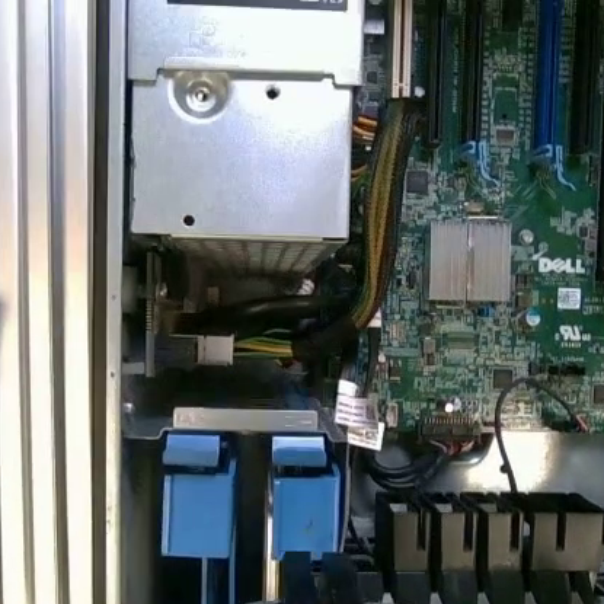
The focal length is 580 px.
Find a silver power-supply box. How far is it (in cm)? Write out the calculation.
Position in the image: (246, 79)
Endpoints: (131, 133), (350, 133)
Apparent size = 350 − 131 = 219 px
True size ≈ 6.1 cm
Depth = focal length × true size ÷ apparent size = 580 × 6.1 ÷ 219 = 16.2 cm
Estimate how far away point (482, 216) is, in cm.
30.8
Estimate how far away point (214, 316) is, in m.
0.235
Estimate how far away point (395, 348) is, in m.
0.311
